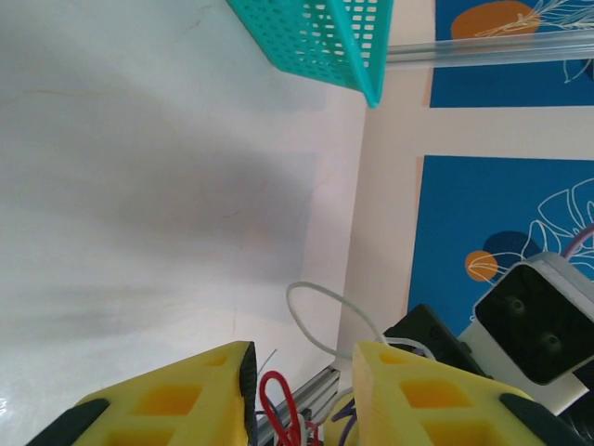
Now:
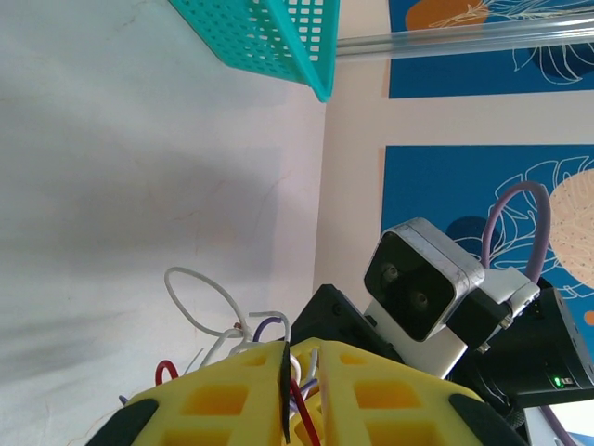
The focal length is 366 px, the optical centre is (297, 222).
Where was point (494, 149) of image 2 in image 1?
[539, 163]
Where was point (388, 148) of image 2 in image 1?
[427, 158]
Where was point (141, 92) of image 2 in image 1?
[200, 92]
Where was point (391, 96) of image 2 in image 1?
[432, 105]
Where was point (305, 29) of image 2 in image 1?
[356, 35]
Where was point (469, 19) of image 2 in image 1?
[518, 28]
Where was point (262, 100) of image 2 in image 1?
[307, 105]
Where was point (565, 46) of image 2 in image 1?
out of view
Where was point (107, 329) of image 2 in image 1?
[156, 318]
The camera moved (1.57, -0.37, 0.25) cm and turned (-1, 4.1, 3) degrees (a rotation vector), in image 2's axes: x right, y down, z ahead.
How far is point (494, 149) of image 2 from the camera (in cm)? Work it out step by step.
Same point in image 1: (539, 163)
Lens distortion: small
With the camera's turn undone = (539, 163) rotated by (1, -4.1, -3) degrees = (500, 148)
Disparity in x = 500 − 494 = 6 px, too small to triangulate
Depth ≈ 75.2 cm
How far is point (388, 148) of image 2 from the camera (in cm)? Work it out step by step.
Same point in image 1: (427, 158)
Lens distortion: small
With the camera's turn undone = (427, 158) rotated by (1, -4.1, -3) degrees = (395, 147)
Disparity in x = 395 − 388 = 7 px, too small to triangulate
Depth ≈ 81.4 cm
